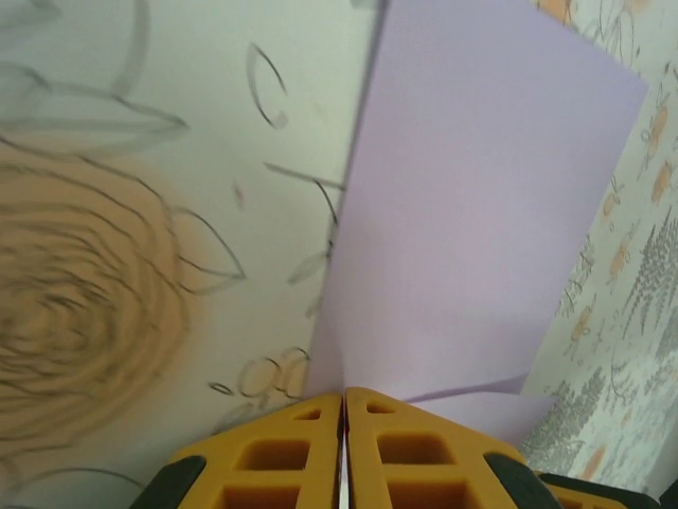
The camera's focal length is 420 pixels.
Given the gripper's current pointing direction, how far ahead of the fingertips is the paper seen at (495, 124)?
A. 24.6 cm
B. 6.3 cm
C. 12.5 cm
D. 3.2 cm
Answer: D
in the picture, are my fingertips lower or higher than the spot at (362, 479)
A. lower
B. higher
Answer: B
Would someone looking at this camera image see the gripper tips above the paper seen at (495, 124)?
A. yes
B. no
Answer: B
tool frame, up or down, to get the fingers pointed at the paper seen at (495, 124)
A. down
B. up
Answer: B
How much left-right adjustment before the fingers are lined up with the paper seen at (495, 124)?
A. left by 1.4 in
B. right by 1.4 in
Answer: B
